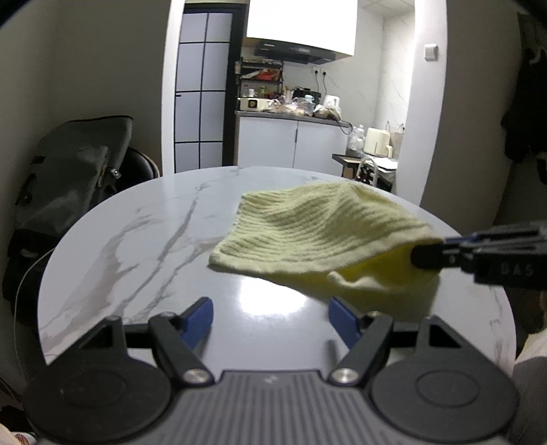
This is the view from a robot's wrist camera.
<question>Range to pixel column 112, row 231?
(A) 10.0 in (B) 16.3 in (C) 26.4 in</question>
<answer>(A) 10.0 in</answer>
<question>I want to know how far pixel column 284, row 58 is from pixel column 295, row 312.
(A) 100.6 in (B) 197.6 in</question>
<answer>(A) 100.6 in</answer>
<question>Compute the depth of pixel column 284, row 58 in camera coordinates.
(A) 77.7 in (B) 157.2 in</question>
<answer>(A) 77.7 in</answer>
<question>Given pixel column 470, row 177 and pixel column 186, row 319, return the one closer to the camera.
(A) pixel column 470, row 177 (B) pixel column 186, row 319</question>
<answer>(B) pixel column 186, row 319</answer>
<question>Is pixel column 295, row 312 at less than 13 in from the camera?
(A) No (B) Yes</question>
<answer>(B) Yes</answer>
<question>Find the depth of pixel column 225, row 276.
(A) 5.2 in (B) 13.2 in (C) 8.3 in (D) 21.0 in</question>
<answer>(C) 8.3 in</answer>
